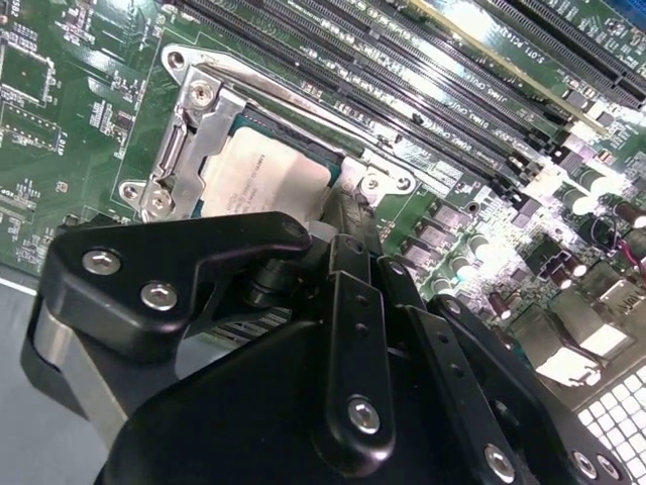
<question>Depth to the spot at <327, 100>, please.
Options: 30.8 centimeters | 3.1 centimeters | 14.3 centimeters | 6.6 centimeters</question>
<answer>14.3 centimeters</answer>
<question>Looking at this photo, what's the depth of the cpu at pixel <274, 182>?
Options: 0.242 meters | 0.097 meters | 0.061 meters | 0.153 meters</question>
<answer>0.153 meters</answer>
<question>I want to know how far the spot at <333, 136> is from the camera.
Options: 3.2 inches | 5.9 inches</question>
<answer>5.9 inches</answer>
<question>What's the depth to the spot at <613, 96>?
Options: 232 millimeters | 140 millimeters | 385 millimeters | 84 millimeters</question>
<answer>140 millimeters</answer>
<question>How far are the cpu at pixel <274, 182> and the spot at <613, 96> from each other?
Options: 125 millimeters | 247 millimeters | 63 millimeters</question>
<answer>125 millimeters</answer>
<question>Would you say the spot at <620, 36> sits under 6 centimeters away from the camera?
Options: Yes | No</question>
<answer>No</answer>
